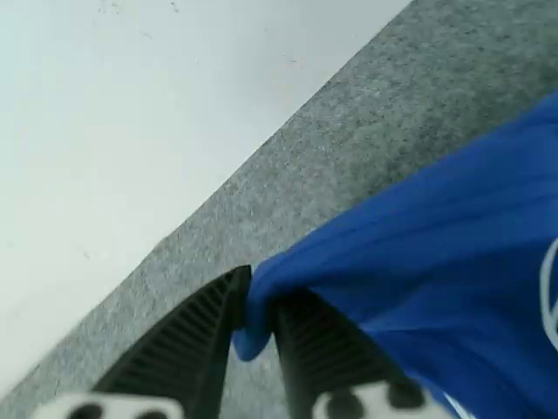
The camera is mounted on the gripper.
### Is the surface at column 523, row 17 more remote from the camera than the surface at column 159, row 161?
nope

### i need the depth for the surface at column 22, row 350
It's roughly 38.6 centimeters from the lens.

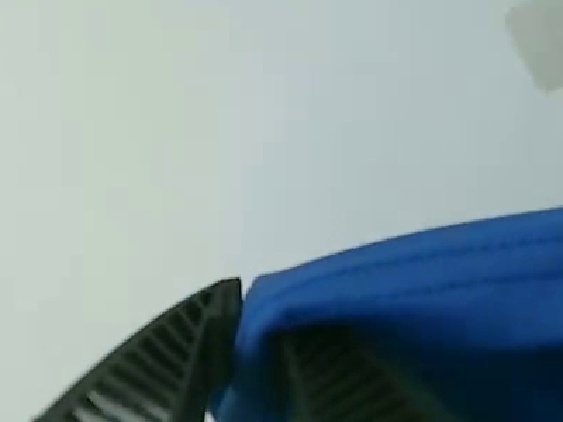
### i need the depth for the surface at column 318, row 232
It's roughly 44.4 centimeters from the lens.

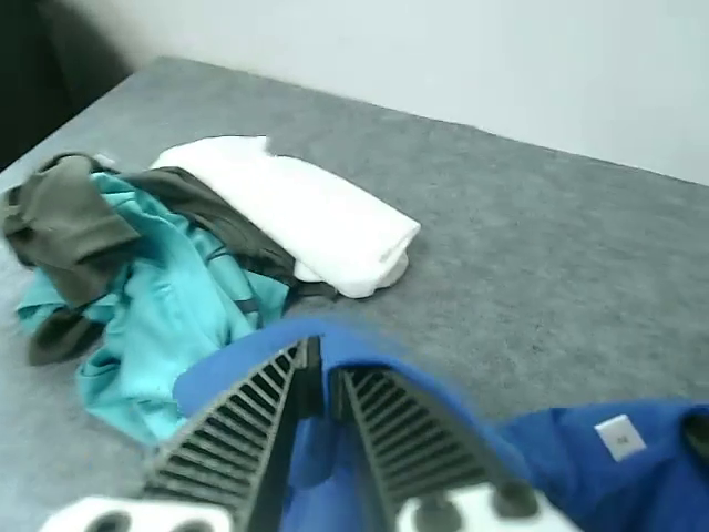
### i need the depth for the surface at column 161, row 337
It's roughly 31.2 centimeters from the lens.

